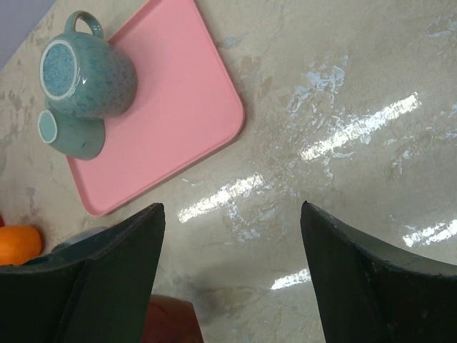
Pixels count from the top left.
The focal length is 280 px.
**Question:** Measured only along the gripper's pointing direction, how far away from the fingertips is the mug seen at (88, 78)? I need it in meters.
**Answer:** 0.213

**Question:** How much farther forward along the approach axis is the pink tray seen at (186, 113) than the fingertips? I need it in meters.
**Answer:** 0.210

**Question:** Sideways, where's the pink tray seen at (186, 113) compared to the fingertips? I need it in meters. Count left as positive.
**Answer:** 0.060

**Question:** Is the mug seen at (88, 78) left or right of the gripper, and by how much? I need it in meters. Positive means left.
**Answer:** 0.169

